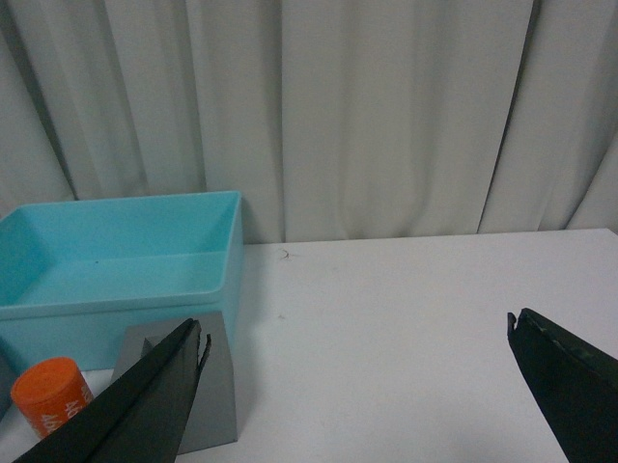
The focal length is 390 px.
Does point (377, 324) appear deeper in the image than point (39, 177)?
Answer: No
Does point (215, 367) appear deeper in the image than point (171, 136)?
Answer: No
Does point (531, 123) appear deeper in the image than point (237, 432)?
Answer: Yes
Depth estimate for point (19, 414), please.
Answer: 37.2 centimeters
